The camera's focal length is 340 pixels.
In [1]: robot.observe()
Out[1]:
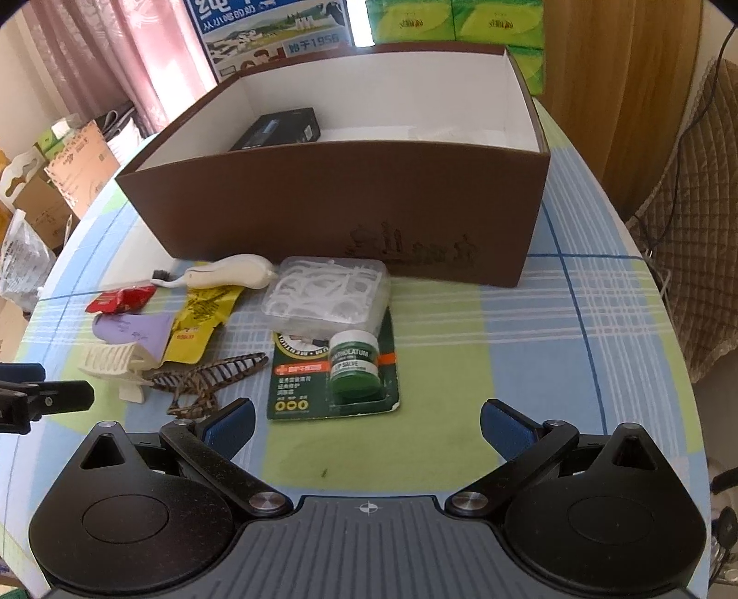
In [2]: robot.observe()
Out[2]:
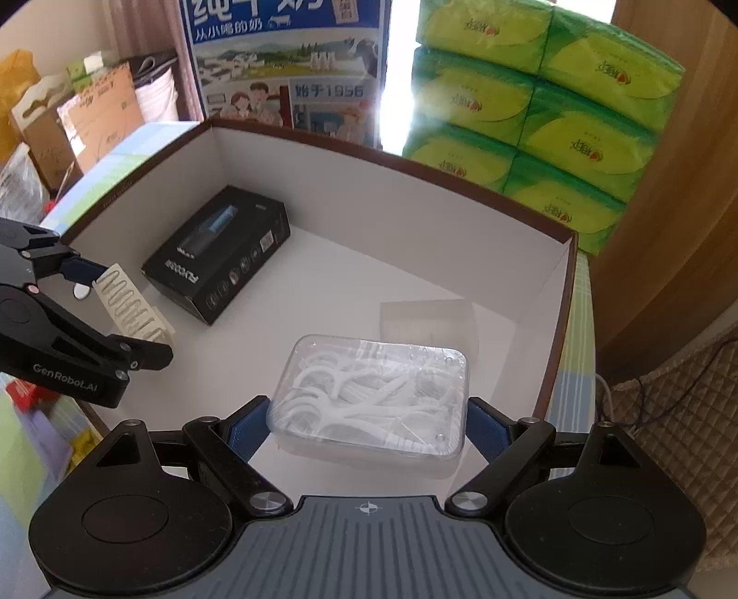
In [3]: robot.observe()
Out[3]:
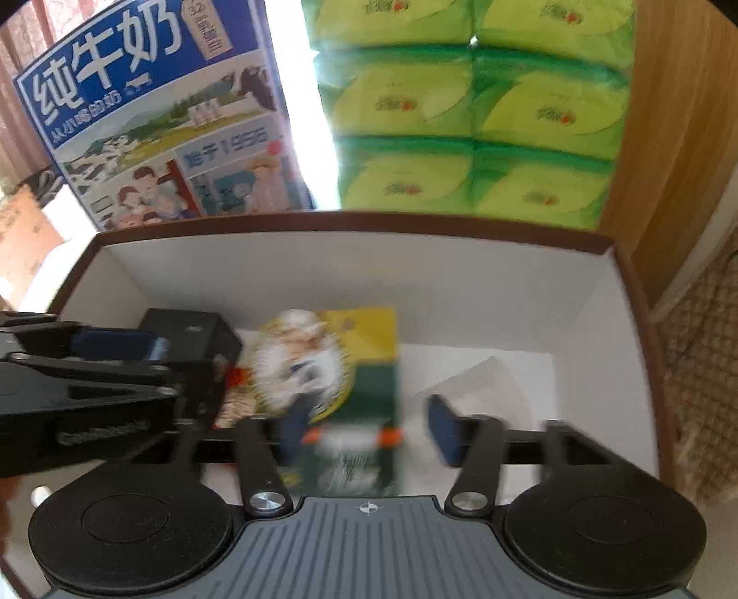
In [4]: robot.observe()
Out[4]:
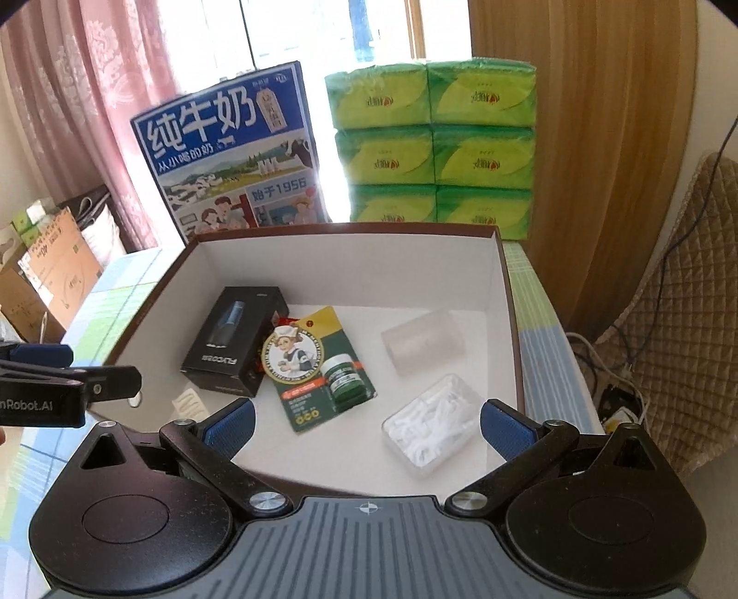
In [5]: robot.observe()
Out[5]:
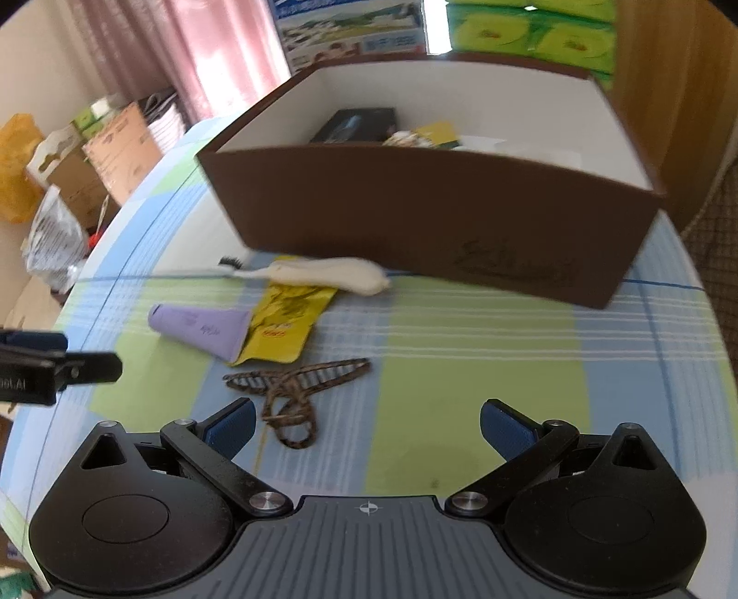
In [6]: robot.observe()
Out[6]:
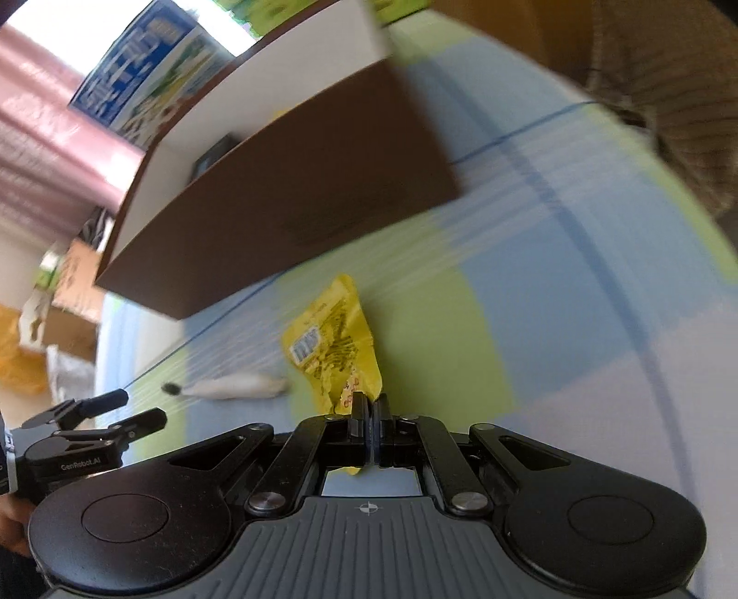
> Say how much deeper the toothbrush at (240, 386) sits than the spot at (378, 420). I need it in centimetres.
15.2 cm
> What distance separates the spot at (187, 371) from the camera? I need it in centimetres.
33.7 cm
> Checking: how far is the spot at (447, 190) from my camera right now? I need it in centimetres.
22.0 cm
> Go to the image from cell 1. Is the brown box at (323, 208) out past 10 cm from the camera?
Yes
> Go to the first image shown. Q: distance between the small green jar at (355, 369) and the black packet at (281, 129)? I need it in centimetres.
30.6 cm
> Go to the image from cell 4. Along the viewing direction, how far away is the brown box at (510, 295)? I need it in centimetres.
24.6 cm
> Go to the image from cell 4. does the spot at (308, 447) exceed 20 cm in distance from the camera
Yes
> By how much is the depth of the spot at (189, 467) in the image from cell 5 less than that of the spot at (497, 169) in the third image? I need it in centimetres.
19.5 cm
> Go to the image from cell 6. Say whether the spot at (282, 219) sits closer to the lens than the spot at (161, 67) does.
Yes
